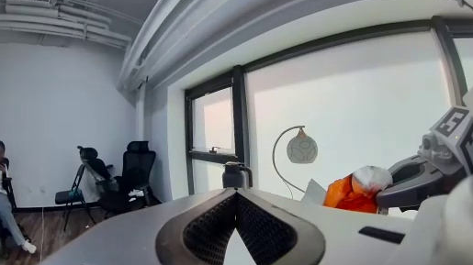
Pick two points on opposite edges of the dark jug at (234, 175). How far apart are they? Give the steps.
True span ≈ 16.4 cm
Edge pixels: (222, 175), (252, 175)
Span in pixels = 252 - 222 = 30 px
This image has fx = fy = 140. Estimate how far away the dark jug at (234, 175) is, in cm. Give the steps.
Distance = focal length × true span / span in pixels = 140 × 16.4 / 30 = 76.5 cm
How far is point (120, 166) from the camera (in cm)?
193.2
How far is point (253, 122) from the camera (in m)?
1.27
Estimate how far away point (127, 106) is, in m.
2.11
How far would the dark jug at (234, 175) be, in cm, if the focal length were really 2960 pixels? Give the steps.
Distance = focal length × true span / span in pixels = 2960 × 16.4 / 30 = 1618.1 cm
